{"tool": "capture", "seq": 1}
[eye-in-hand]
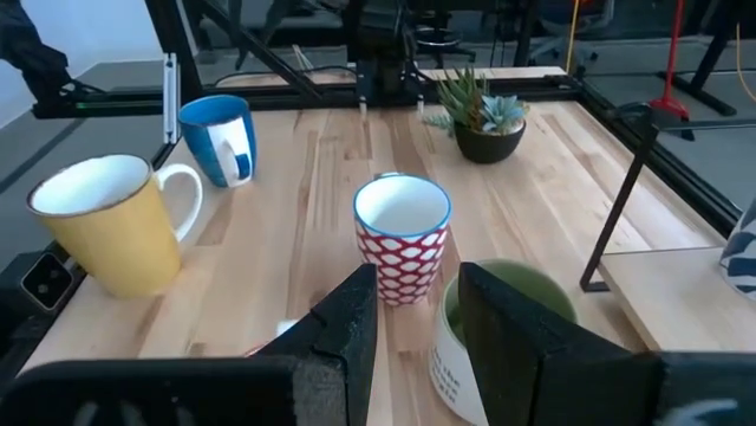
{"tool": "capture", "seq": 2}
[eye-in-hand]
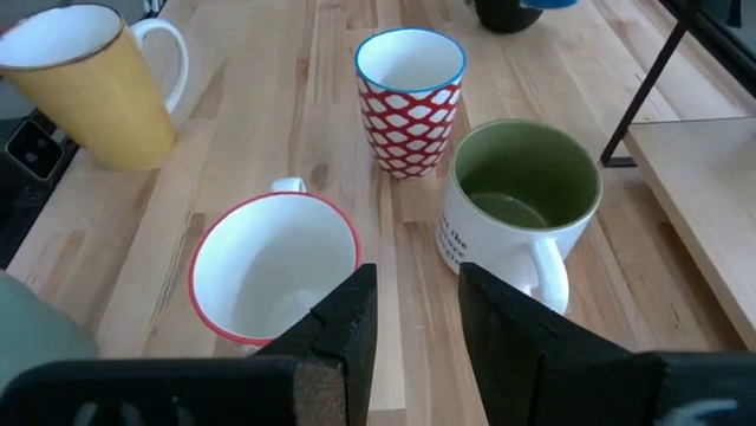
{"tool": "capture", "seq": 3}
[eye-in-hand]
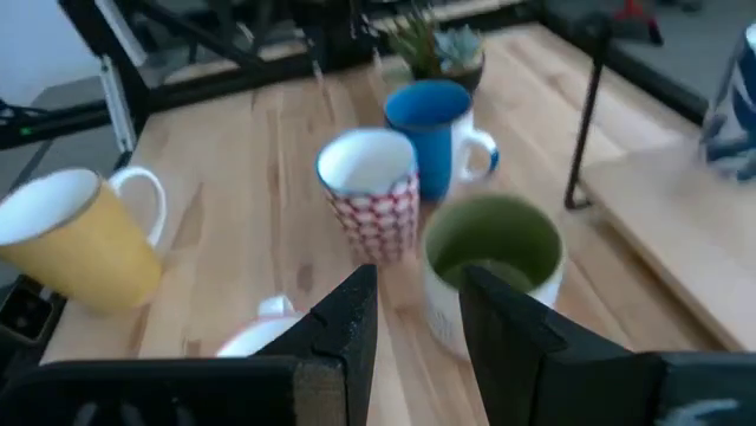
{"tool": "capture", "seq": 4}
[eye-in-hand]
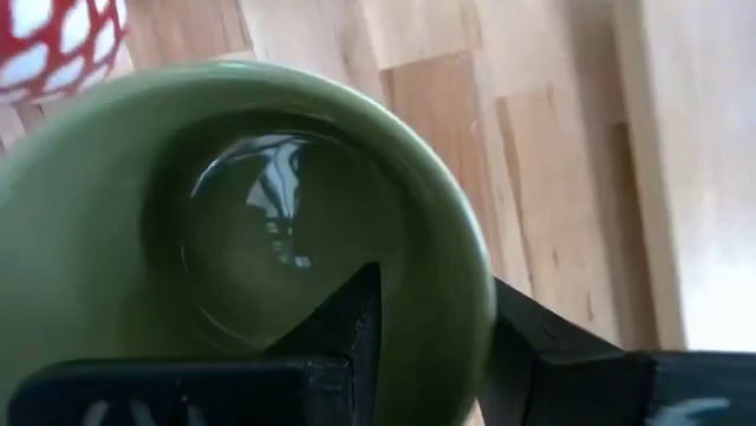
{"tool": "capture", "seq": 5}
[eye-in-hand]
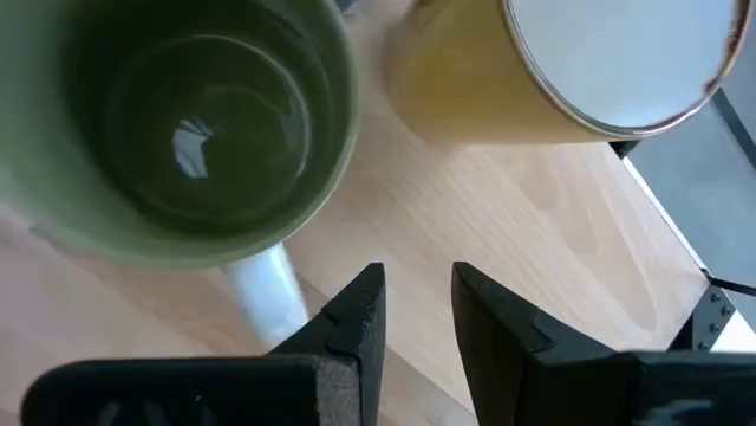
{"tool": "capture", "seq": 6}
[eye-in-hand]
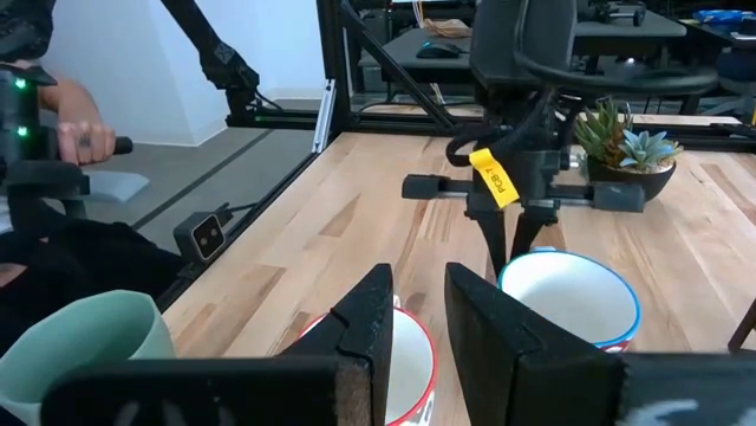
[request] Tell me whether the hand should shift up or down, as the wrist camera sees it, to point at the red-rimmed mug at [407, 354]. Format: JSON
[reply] {"estimate": "down"}
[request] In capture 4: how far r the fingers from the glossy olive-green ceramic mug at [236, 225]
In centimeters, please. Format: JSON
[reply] {"estimate_cm": 7.1}
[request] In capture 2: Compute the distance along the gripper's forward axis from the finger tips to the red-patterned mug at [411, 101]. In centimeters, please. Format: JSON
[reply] {"estimate_cm": 18.5}
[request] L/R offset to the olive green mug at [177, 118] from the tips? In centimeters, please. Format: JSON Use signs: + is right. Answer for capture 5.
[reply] {"right_cm": -10.8}
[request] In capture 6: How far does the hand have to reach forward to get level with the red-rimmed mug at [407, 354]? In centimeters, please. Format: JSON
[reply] {"estimate_cm": 8.2}
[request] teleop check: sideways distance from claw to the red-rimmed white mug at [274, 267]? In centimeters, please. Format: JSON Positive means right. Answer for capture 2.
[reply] {"right_cm": -8.3}
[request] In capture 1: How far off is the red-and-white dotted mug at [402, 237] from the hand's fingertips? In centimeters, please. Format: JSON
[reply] {"estimate_cm": 19.0}
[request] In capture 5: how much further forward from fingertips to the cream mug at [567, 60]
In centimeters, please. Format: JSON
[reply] {"estimate_cm": 1.3}
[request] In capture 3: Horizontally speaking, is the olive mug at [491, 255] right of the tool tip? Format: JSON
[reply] {"estimate": true}
